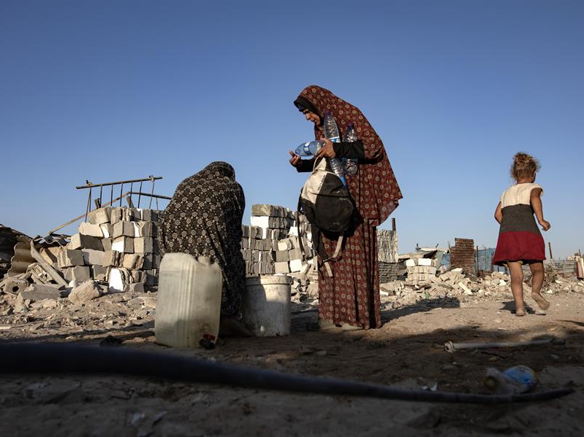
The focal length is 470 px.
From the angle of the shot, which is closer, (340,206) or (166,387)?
(166,387)

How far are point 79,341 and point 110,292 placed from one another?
216 inches

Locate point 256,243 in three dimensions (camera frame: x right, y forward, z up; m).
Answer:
(-1.14, 14.99, -0.79)

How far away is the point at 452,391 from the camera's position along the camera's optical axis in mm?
2382

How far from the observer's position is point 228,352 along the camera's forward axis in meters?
3.59

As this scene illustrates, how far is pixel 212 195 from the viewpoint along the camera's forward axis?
4.31 metres

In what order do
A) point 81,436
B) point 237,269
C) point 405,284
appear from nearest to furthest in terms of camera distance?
1. point 81,436
2. point 237,269
3. point 405,284

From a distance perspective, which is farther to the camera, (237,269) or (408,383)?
(237,269)

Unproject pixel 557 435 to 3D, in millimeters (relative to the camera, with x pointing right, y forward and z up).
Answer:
(1031, 1801, -843)

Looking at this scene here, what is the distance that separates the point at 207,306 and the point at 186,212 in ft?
3.04

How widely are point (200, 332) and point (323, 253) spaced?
5.12 feet

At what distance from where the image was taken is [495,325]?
4.82 metres

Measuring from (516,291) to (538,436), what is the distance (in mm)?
3788

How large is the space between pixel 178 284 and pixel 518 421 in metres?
2.64

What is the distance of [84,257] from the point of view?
37.3 ft

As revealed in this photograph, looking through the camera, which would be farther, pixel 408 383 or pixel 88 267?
pixel 88 267

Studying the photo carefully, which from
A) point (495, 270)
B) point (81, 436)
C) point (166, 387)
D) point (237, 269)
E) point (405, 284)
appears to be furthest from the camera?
point (495, 270)

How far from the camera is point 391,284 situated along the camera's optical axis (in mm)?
14138

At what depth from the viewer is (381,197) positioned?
4.93 metres

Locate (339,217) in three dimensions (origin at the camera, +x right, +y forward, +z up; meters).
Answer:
(0.46, 4.52, 0.01)

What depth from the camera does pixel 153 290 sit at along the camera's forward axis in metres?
12.2

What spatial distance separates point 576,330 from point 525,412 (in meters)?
2.71

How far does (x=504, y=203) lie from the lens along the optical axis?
5.32 m
